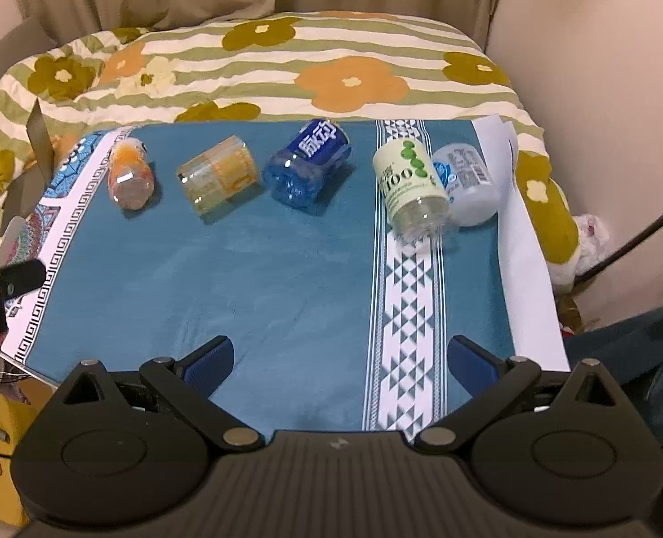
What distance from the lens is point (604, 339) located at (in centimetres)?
33.7

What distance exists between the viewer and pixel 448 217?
0.30 metres

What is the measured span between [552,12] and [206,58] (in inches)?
43.39

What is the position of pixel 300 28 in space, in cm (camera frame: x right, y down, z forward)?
(-10.6, -79.0, 89.3)

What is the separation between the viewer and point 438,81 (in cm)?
76.4

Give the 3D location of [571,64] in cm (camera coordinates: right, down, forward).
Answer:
(65.7, -55.9, 61.0)

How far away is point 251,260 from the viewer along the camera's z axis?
329 millimetres

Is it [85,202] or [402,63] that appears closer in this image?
[85,202]

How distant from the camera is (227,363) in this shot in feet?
0.41

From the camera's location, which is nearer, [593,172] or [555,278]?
[555,278]

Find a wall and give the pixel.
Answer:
(603, 74)

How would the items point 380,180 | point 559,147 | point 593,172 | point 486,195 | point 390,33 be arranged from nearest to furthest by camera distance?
point 486,195 → point 380,180 → point 593,172 → point 559,147 → point 390,33

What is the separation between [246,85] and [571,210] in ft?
3.10

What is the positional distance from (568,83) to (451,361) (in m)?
0.97

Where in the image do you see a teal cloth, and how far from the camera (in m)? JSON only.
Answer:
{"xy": [288, 276], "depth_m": 0.320}

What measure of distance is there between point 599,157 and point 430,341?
729 millimetres

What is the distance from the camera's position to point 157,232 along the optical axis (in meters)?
0.35

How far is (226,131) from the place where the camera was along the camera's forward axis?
1.396ft

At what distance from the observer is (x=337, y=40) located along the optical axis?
86.5cm

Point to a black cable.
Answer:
[639, 235]
